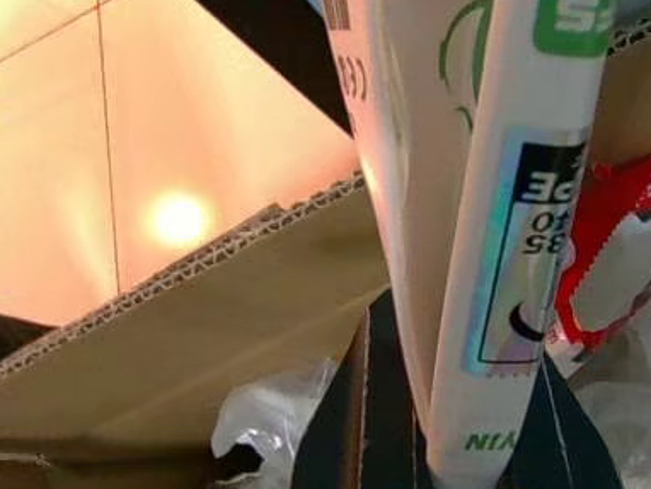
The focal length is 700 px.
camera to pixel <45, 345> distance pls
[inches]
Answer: Pixel <45, 345> appears at a camera distance of 7.6 inches.
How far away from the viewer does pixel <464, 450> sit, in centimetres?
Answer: The z-distance from the camera to pixel <464, 450> is 6.3 centimetres.
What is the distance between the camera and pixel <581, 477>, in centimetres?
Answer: The distance from the camera to pixel <581, 477> is 6.5 centimetres.
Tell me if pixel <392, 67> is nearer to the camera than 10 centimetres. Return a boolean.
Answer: True
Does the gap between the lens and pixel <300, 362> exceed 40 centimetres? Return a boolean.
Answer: False
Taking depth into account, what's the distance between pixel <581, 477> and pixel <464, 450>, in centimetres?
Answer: The Euclidean distance from pixel <581, 477> to pixel <464, 450> measures 1.3 centimetres.
